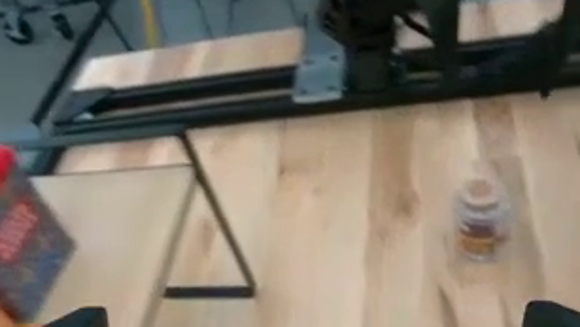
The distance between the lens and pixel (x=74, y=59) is 8.2 ft.
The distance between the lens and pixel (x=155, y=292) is 1.1 ft.
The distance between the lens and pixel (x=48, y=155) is 2.3 ft.
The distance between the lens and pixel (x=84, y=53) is 8.4 ft.
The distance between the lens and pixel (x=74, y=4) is 9.5 ft.
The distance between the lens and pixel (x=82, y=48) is 8.4 ft.
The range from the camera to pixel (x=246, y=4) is 8.3 ft.
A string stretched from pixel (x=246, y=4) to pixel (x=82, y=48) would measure 2.3 ft.
